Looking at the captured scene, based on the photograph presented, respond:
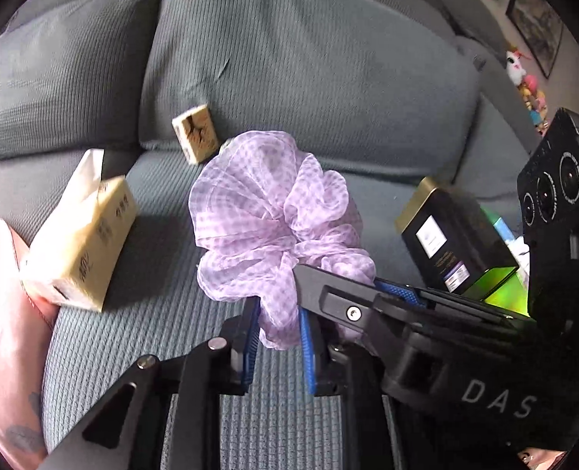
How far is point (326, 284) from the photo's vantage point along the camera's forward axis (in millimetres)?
90

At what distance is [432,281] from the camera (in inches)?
9.01

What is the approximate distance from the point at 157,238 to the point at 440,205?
29.9 centimetres

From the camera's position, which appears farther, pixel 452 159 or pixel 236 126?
pixel 452 159

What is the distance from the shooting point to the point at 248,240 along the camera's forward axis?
11.1 centimetres

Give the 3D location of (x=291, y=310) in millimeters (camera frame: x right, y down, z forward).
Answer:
(1, 34, 103)

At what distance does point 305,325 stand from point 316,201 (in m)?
0.057

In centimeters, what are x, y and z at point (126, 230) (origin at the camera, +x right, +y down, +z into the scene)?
(-15.0, -0.5, 18.0)

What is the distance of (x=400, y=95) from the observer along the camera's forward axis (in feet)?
0.986

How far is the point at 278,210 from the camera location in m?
0.112

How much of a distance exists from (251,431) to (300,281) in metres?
0.112

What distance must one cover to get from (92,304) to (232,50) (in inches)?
13.07

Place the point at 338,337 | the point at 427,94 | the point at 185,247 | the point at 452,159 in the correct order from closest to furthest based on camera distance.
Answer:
the point at 338,337
the point at 185,247
the point at 427,94
the point at 452,159

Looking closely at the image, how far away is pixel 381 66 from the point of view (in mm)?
274

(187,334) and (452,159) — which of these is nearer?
(187,334)

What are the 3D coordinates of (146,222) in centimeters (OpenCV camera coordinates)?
(-14.5, -1.4, 20.8)

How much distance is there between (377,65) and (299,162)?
0.993 feet

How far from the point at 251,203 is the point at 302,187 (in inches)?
1.00

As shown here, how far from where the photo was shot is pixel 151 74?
0.783 ft

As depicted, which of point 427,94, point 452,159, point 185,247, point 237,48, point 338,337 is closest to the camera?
point 338,337

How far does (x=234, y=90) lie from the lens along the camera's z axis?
0.273 m

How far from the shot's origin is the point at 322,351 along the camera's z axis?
71 millimetres

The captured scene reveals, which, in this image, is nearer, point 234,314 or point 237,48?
point 234,314
